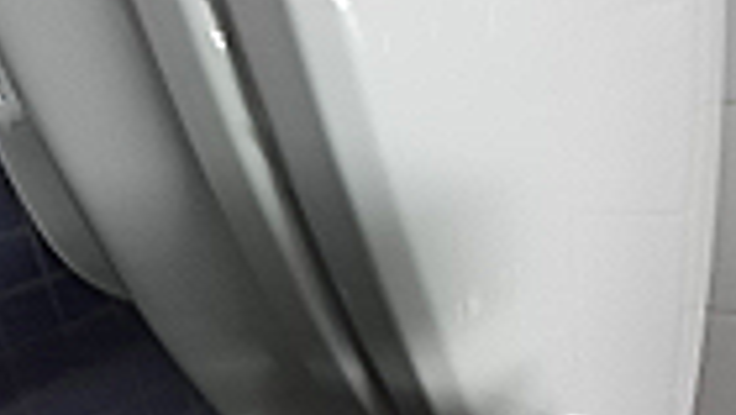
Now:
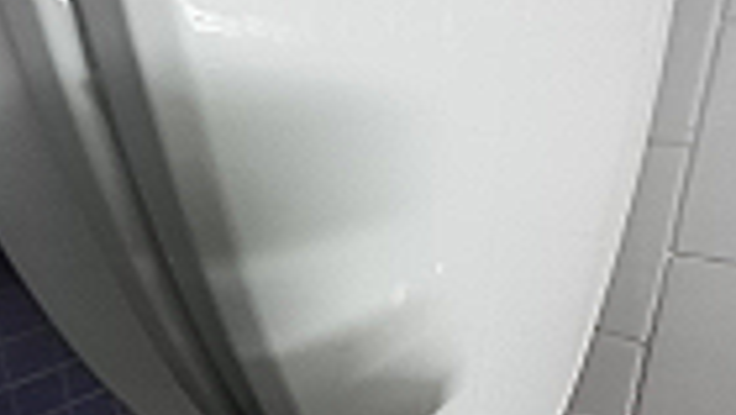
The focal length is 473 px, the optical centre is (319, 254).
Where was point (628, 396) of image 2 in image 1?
out of view
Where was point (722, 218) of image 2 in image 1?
out of view
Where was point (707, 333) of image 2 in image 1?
out of view
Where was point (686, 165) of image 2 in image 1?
out of view
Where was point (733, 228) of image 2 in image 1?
out of view
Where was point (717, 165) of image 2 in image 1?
out of view
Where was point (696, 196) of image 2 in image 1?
out of view
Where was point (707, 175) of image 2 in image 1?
out of view
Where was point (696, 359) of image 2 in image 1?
out of view
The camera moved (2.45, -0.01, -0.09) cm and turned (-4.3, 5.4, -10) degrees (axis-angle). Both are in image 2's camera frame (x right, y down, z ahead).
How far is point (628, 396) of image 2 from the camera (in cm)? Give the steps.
Same point in image 1: out of view, so can't triangulate
Depth by eye ≈ 38.7 cm
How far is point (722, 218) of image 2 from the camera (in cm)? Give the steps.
Same point in image 1: out of view, so can't triangulate
Depth by eye ≈ 32.5 cm
